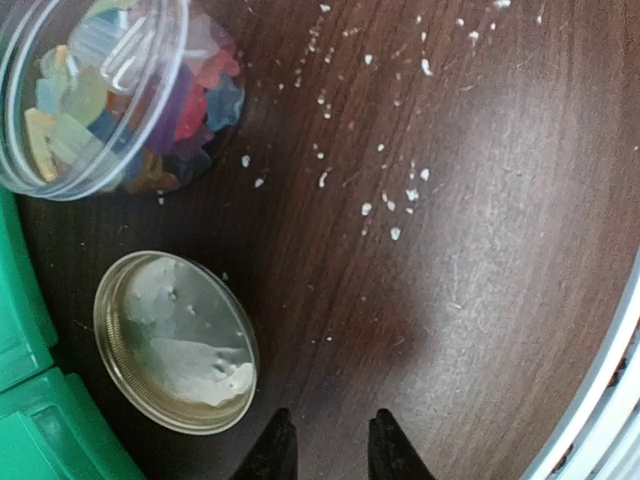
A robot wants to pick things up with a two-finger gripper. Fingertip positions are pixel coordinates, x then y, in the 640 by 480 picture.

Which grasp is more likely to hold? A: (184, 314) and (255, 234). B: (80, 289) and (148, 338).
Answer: A

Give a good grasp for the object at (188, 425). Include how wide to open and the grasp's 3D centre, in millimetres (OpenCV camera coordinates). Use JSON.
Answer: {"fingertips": [[164, 378], [182, 444]], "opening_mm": 41, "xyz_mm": [-77, 81, 141]}

